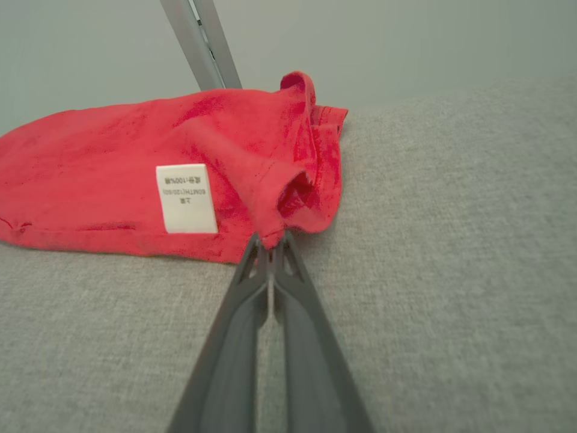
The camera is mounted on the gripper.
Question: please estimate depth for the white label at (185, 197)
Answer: 128 mm

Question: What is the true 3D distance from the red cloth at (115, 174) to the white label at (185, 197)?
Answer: 85 mm

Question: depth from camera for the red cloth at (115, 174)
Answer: 180 mm

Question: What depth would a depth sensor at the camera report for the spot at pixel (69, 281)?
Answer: 148 mm

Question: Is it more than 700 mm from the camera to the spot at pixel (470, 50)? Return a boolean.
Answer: false

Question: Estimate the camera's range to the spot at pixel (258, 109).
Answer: 173 mm

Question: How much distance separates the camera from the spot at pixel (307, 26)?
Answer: 438 mm

